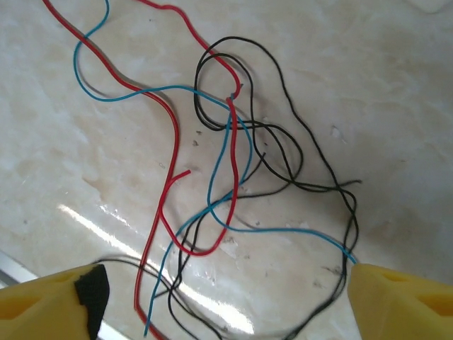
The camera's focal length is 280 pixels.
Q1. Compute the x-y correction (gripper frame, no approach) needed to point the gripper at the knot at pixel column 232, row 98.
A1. right: 0.004 m, up: 0.034 m

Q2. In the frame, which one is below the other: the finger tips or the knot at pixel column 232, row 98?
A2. the finger tips

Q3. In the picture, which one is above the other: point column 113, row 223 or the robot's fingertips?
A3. point column 113, row 223

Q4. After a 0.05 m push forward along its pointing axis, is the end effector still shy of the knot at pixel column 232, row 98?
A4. yes

